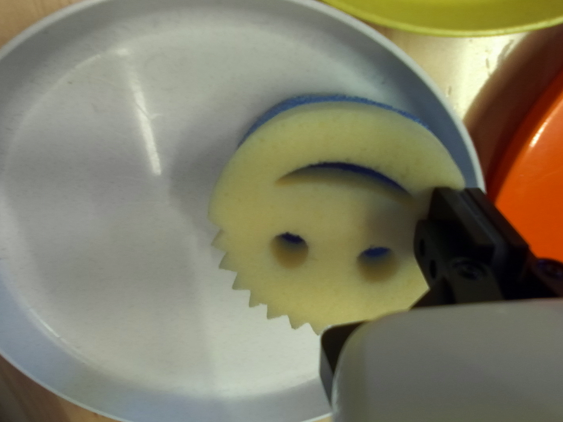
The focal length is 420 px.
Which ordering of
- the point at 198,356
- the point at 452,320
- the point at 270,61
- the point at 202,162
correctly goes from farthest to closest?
the point at 198,356, the point at 202,162, the point at 270,61, the point at 452,320

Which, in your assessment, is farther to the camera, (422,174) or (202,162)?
(202,162)

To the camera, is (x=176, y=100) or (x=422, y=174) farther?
(x=176, y=100)

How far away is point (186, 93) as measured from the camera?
17.8cm

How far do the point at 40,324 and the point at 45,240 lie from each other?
5.5 cm

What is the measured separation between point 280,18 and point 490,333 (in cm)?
13.5

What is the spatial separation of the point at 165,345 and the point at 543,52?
0.809 feet

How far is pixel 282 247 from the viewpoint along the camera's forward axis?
0.174m

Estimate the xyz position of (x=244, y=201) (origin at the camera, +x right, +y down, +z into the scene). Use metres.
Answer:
(-0.014, -0.004, 0.156)

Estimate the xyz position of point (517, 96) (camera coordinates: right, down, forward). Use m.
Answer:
(0.109, -0.053, 0.193)

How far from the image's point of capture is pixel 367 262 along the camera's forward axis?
0.170 meters

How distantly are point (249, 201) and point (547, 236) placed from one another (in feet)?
0.583

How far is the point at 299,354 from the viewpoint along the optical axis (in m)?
0.261

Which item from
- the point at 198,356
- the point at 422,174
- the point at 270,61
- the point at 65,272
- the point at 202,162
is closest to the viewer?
the point at 422,174

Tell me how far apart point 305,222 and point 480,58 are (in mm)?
108

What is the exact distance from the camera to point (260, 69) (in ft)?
0.575

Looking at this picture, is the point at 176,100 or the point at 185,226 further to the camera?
the point at 185,226

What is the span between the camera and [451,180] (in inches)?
5.74

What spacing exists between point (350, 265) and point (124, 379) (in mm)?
173

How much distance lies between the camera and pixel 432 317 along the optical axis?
0.251 feet

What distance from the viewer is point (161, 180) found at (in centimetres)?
19.7

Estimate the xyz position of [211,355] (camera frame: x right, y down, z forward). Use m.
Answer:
(-0.043, 0.089, 0.256)

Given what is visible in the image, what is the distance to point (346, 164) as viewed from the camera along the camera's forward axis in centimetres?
15.0
